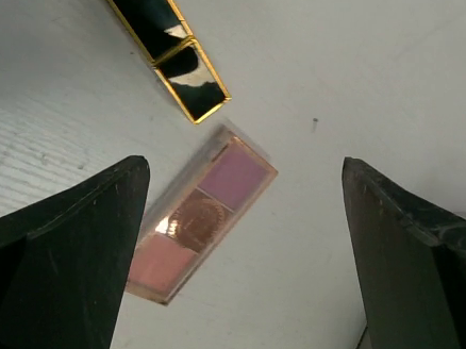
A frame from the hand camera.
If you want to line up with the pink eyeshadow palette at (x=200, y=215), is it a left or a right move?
My answer: left.

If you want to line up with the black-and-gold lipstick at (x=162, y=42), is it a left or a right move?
My answer: left.

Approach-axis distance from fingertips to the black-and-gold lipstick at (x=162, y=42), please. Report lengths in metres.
0.056 metres along the approach axis.

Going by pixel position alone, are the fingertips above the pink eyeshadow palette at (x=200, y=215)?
Yes.

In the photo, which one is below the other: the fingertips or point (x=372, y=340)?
Point (x=372, y=340) appears below the fingertips in the photo.

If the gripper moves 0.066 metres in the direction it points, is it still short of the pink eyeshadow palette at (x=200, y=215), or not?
No

